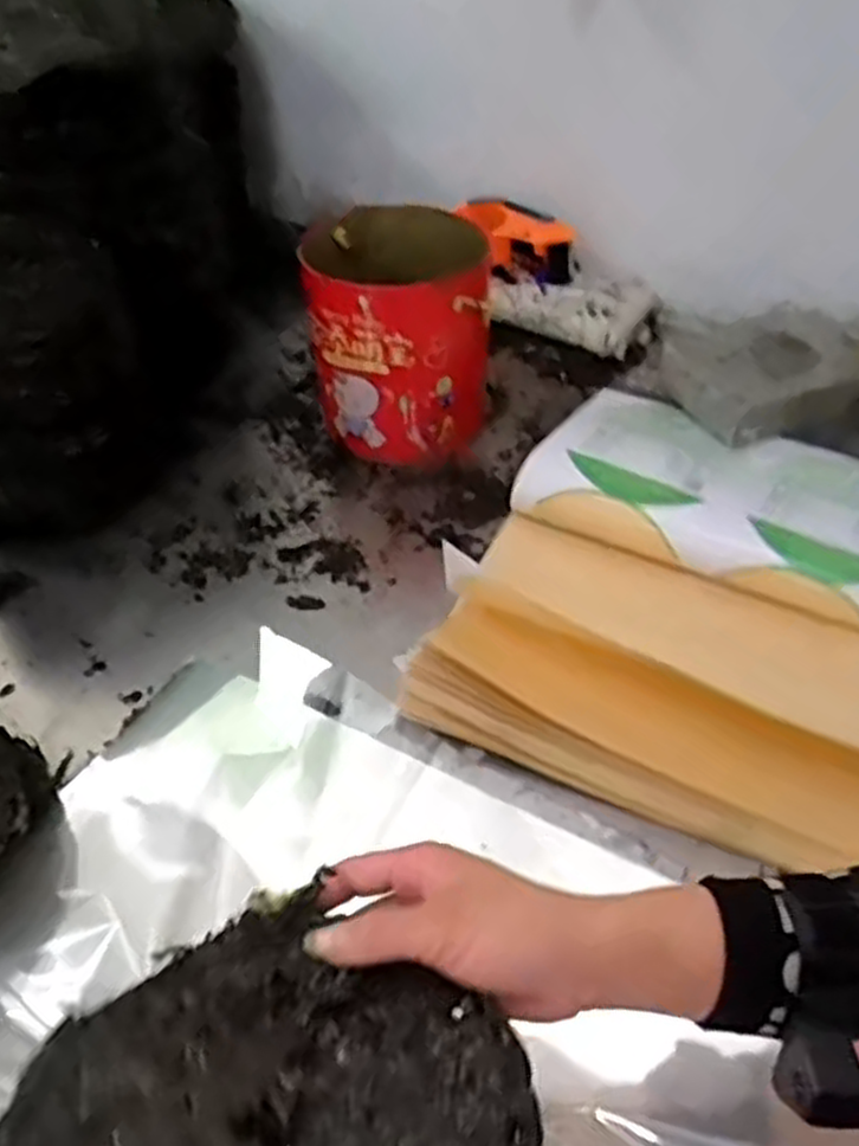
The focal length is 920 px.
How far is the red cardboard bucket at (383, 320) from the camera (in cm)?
86.8
